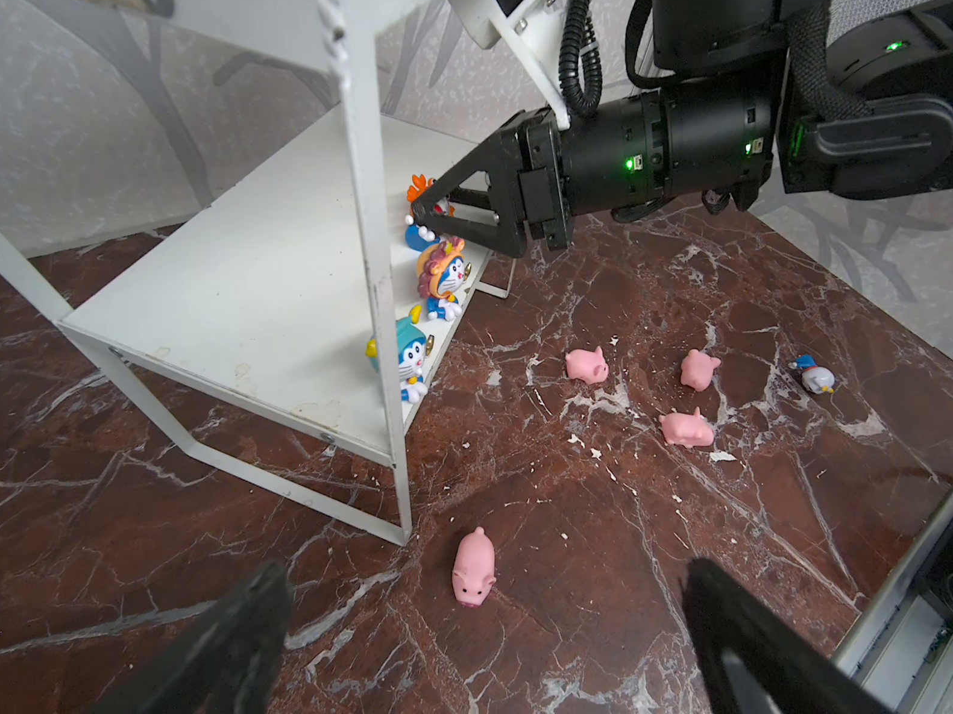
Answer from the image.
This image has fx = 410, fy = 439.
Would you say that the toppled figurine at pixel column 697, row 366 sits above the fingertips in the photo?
Yes
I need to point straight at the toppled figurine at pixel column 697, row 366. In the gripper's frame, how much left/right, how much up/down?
Right by 236 mm, then down by 127 mm
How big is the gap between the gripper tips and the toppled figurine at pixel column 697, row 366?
425 mm
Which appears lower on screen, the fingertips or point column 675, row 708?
Point column 675, row 708
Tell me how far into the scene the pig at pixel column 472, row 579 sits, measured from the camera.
301 mm
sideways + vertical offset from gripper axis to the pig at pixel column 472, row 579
Left by 9 mm, then down by 189 mm
